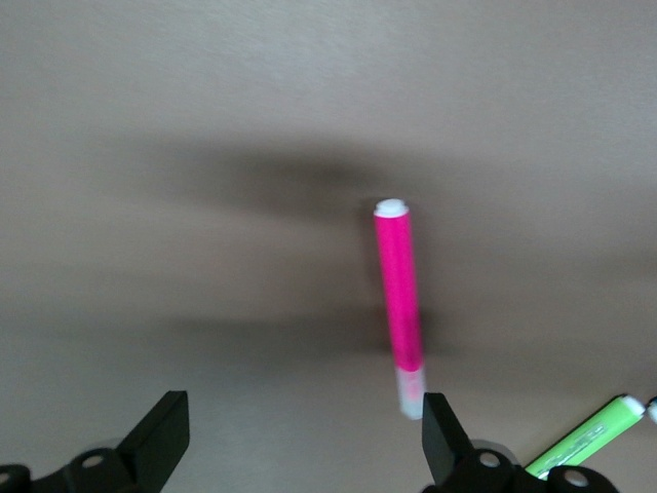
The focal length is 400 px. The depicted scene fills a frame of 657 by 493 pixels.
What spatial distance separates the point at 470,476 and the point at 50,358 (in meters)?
0.226

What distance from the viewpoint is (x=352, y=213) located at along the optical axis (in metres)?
0.199

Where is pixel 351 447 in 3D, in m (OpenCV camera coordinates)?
(0.013, 0.127, 0.256)

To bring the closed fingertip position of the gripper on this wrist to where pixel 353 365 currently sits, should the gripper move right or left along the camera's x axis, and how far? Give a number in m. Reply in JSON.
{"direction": "right", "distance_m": 0.023}

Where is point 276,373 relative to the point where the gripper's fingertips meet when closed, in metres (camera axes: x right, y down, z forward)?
(-0.022, 0.009, 0.067)

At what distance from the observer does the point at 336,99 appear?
0.179 m

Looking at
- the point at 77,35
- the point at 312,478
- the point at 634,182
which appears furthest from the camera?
the point at 312,478

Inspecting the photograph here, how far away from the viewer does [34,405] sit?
23.0 cm

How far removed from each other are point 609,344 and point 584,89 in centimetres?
15.1

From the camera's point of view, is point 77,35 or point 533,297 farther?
point 533,297

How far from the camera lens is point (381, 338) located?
227 millimetres

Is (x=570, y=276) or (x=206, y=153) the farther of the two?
(x=570, y=276)

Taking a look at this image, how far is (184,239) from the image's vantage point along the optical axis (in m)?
0.198

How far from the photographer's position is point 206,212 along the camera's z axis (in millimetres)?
194

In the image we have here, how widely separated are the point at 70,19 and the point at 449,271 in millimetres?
207

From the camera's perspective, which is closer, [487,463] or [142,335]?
[487,463]

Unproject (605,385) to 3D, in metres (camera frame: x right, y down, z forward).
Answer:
(0.173, 0.085, 0.249)

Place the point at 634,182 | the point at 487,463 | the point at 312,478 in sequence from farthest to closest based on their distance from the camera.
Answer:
the point at 312,478 > the point at 634,182 > the point at 487,463

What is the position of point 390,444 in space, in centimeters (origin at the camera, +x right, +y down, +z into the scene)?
(3.8, 12.6, 25.7)

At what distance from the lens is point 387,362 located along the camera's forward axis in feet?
0.766

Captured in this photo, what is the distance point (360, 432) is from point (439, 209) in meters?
0.151

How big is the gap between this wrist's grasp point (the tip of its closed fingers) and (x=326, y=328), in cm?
6.2

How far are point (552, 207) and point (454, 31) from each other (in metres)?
0.101

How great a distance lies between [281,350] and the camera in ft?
0.741

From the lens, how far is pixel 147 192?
18.9 centimetres

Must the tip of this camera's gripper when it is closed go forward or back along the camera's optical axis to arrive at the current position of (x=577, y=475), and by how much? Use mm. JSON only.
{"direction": "back", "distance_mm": 69}
